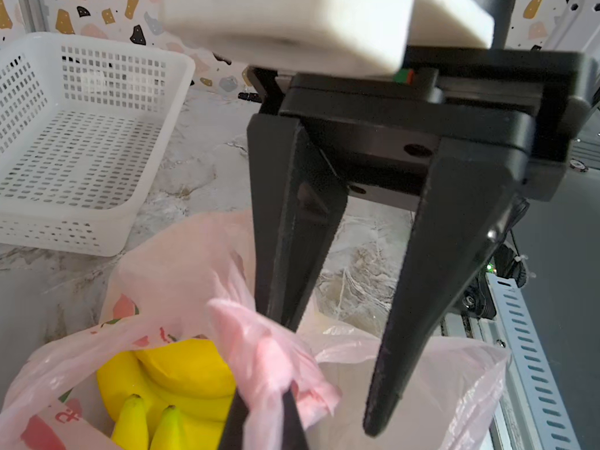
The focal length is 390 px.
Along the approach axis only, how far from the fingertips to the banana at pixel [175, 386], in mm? Approximately 135 millimetres.
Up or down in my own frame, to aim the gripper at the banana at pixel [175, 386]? Go down.
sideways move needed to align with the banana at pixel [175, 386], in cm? About 6.9 centimetres left.
